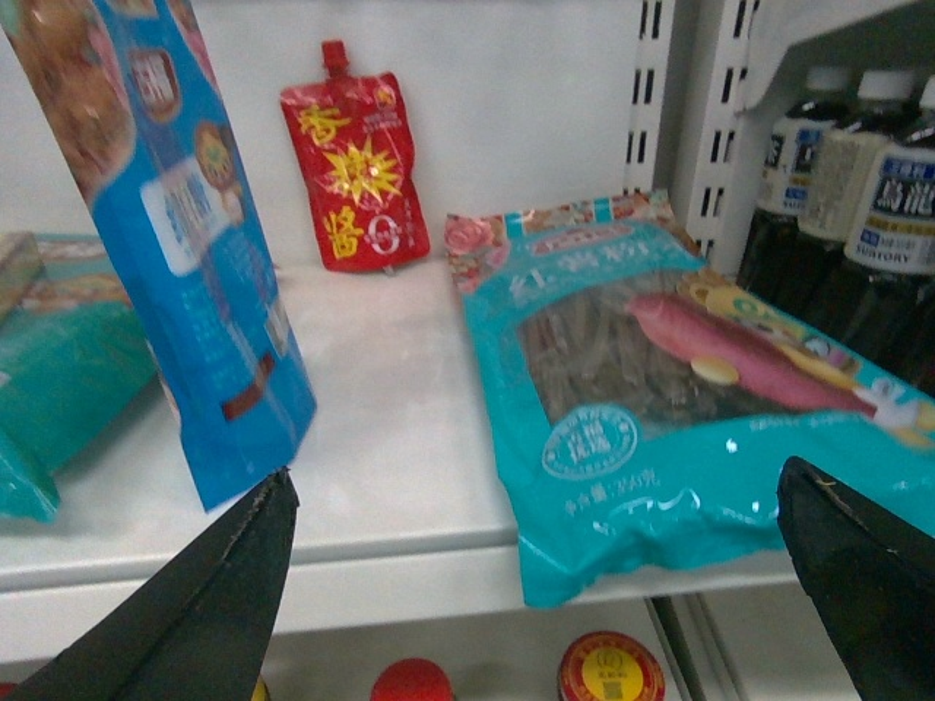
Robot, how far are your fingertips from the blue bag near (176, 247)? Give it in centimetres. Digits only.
17

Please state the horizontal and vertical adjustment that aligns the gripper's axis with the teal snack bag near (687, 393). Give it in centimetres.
right: 8 and down: 7

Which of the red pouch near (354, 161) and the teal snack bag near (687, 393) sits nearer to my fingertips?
teal snack bag

